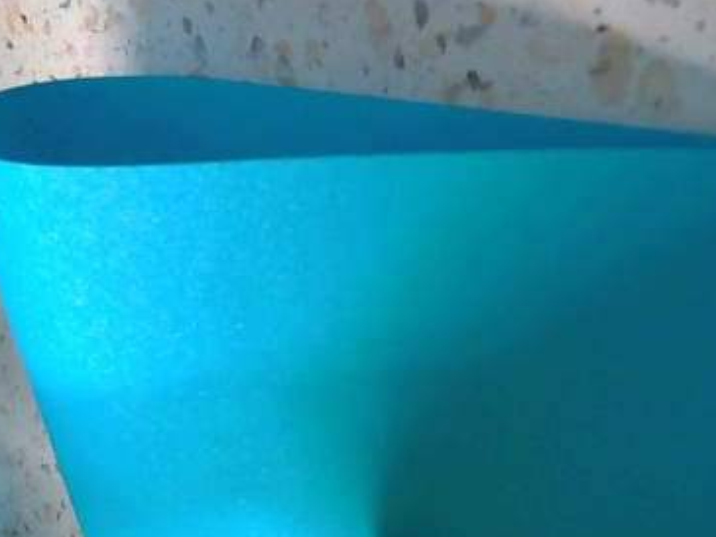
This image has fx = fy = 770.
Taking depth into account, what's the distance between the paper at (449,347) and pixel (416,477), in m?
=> Around 0.017m, point to point.
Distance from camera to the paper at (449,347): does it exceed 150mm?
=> no
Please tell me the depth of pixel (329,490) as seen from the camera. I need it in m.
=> Maybe 0.091m.
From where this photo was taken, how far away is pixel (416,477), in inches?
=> Approximately 3.3in.
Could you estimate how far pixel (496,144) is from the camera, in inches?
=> The depth is 2.7in.
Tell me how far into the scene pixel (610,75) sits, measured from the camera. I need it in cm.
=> Estimated at 6.3cm.
